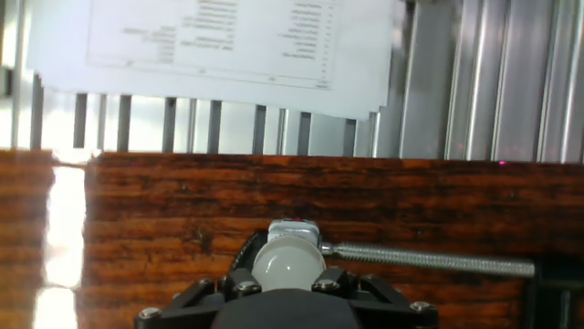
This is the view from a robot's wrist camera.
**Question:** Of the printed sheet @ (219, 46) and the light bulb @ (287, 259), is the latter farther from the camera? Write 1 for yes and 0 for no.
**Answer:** 0

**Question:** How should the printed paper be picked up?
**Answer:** Gently by an edge, without creasing it.

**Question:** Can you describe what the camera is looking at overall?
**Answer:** The view looks down on a dark brown wood-grained surface beside a ribbed metallic one, with printed paper lying on the metal. A rounded white object sits by the black gripper parts at the bottom, and a threaded metal rod runs off to the right. Bright light reflects off the wood on the left.

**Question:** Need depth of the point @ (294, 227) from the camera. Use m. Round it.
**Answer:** Approximately 0.34 meters

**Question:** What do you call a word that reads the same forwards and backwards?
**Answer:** A palindrome.

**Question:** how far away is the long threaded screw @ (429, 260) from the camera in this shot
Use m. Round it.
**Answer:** Approximately 0.34 meters

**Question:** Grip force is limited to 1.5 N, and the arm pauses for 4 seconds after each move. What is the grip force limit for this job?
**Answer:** The grip force limit is 1.5 N.

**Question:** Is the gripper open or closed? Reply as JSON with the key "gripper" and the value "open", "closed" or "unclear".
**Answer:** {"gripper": "unclear"}

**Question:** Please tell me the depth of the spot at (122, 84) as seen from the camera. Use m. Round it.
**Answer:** Approximately 0.36 meters

